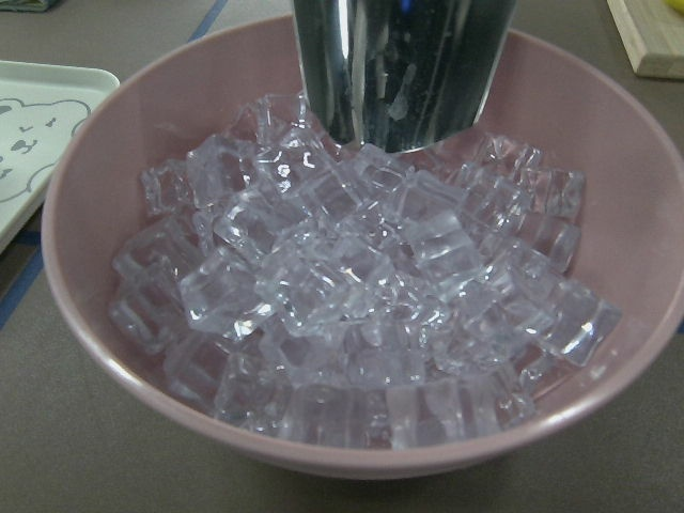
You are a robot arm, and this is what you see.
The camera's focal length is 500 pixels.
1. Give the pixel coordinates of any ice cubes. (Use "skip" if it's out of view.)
(353,290)
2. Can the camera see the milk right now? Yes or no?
No
